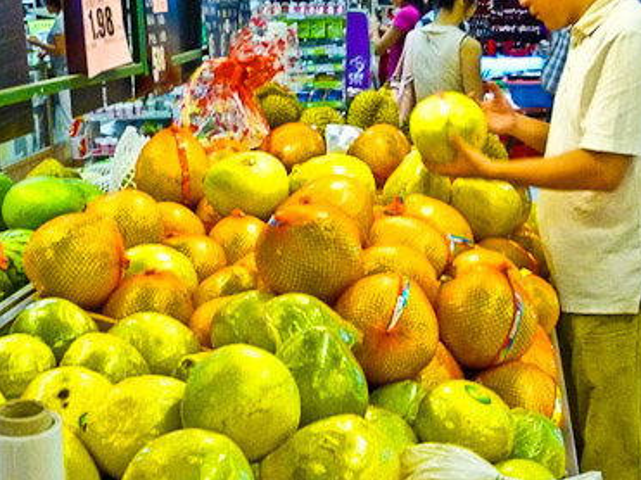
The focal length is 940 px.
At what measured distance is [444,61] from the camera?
4969 millimetres

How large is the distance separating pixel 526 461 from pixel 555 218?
1.17 meters

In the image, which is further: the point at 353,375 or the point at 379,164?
the point at 379,164

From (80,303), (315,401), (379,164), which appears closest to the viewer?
(315,401)

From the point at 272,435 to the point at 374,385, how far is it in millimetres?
459

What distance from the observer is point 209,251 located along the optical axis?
7.36ft

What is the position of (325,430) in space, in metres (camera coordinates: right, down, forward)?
(0.01, 0.26, 1.30)

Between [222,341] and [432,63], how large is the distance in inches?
141

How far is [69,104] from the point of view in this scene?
2.51 meters

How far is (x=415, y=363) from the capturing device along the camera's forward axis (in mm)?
1744

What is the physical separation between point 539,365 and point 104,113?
698 cm

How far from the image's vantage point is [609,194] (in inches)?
95.5

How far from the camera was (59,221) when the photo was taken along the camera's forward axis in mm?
1888

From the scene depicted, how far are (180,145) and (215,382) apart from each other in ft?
4.63

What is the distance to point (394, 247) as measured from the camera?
2018mm

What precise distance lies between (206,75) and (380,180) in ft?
2.57

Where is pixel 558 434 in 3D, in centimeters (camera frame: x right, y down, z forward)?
(43, 35, 172)

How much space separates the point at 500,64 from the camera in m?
8.93

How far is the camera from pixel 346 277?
6.05 ft

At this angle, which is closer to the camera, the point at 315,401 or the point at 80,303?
the point at 315,401

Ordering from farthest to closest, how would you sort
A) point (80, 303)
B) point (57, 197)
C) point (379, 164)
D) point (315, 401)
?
1. point (379, 164)
2. point (57, 197)
3. point (80, 303)
4. point (315, 401)

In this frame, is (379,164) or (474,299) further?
(379,164)

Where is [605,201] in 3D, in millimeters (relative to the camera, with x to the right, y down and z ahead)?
(721, -99, 2430)
